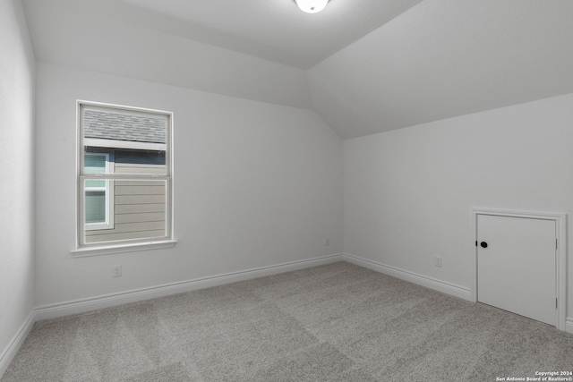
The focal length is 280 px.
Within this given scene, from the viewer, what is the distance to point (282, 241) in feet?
12.8

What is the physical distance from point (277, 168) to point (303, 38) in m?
1.68

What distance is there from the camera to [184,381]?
1.74 m

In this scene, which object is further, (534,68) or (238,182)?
(238,182)

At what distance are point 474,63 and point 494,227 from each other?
1560mm

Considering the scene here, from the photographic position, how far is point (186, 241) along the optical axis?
321cm

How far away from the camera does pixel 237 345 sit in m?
2.14

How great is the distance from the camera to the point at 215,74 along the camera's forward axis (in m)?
3.14

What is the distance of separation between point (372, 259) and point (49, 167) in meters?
3.91

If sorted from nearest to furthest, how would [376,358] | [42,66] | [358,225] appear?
[376,358], [42,66], [358,225]

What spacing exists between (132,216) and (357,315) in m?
2.56

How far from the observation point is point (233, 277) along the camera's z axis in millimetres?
3508

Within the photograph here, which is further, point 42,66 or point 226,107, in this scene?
point 226,107

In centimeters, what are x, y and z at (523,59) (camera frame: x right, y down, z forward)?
(187, -104, 221)

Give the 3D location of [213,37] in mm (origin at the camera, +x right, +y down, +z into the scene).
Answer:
(-694, -1466, 2668)

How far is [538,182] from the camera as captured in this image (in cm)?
245

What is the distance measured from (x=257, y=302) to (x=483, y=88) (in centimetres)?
301

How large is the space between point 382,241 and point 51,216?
12.4ft

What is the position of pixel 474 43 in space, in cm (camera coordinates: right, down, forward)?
(152, -120, 227)

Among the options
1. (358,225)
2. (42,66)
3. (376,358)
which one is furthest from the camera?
(358,225)

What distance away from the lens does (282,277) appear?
369 centimetres

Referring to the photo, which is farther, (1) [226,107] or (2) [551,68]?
(1) [226,107]

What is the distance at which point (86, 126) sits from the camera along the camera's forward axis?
9.21ft
